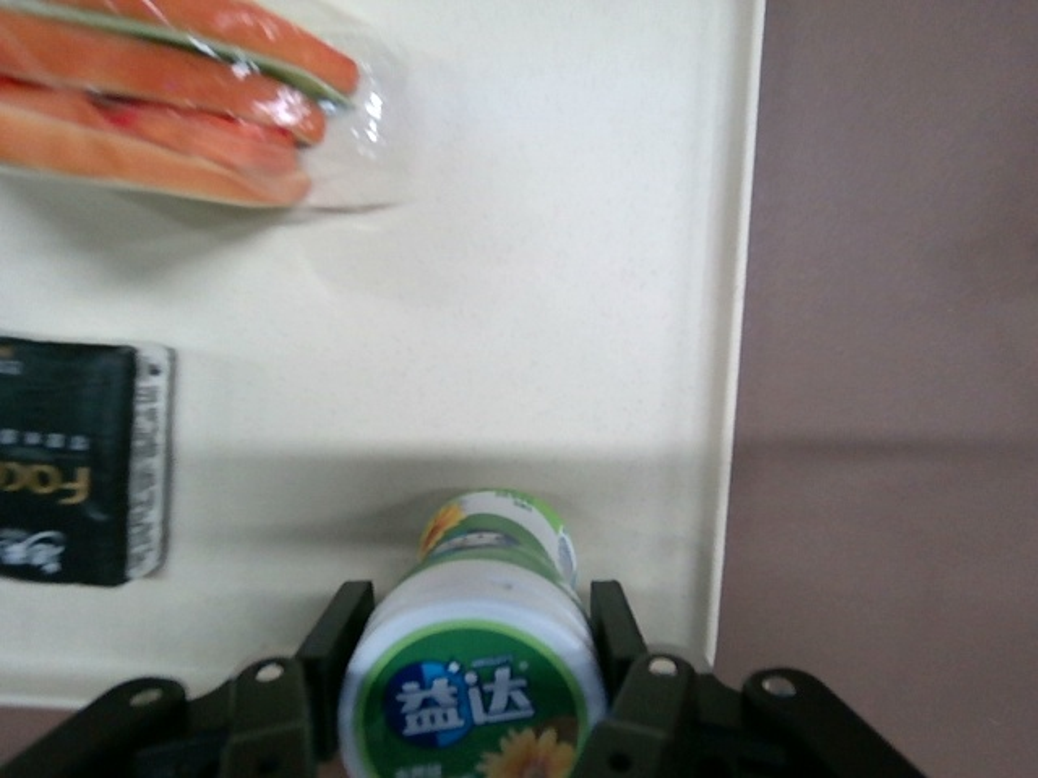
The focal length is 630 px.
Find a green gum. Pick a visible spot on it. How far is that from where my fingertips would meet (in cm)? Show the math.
Where the fingertips would meet: at (487, 604), depth ≈ 15.5 cm
Green gum: at (467, 649), depth ≈ 12.2 cm
Forward = object depth - fingertip depth = 12.2 - 15.5 = -3.3 cm
Right of the fingertips ≈ -0.2 cm
Down from the fingertips ≈ -0.2 cm
Distance = √(forward² + right² + down²) = √((-3.3)² + (-0.2)² + (-0.2)²) = 3.3 cm
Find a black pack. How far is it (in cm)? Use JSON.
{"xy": [68, 462], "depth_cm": 18.1}
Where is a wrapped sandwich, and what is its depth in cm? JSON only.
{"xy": [179, 98], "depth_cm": 14.8}
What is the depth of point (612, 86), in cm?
19.9
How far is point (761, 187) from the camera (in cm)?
20.3
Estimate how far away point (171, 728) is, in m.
0.098
